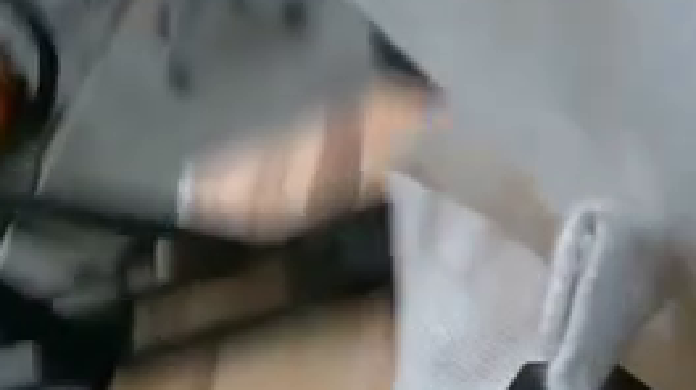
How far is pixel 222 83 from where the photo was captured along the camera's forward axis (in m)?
2.494

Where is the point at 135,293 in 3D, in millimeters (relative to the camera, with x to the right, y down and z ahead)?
(-134, 65, 575)

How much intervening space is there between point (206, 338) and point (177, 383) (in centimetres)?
3.5

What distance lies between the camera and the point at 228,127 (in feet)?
7.597

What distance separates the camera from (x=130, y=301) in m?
0.575

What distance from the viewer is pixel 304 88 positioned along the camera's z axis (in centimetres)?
220.8

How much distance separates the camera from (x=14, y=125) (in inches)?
117.34

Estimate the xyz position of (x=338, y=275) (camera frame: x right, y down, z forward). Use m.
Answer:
(-0.003, 0.045, 0.475)

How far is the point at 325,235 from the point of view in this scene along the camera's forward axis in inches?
19.26

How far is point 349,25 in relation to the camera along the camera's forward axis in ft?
7.431

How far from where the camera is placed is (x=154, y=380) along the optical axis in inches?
21.90

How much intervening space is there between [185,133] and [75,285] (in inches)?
75.68

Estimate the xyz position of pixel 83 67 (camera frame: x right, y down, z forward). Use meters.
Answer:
(-0.918, -0.446, 3.243)

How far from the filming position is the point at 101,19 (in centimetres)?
335.0

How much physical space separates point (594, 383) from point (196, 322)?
0.466 meters

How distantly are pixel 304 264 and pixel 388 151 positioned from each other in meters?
0.106
